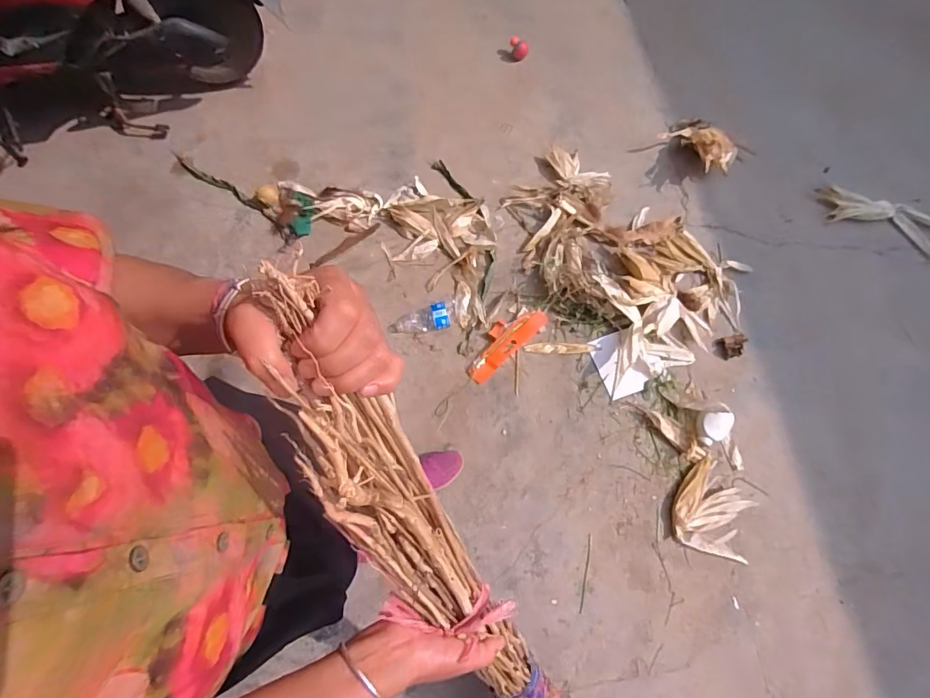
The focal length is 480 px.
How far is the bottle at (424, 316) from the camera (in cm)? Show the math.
Edge pixels: (389, 327), (451, 313)
Physical span ≈ 19.1 cm
Span in the image = √((451 − 389)² + (327 − 313)²) = 64 px
Distance = focal length × physical span / span in the image = 480 × 19.1 / 64 = 143.2 cm
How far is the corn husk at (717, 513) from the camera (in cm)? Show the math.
Edge pixels: (710, 454), (710, 554)
Physical span ≈ 26.2 cm
Span in the image = 554 − 454 = 100 px
Distance = focal length × physical span / span in the image = 480 × 26.2 / 100 = 125.8 cm
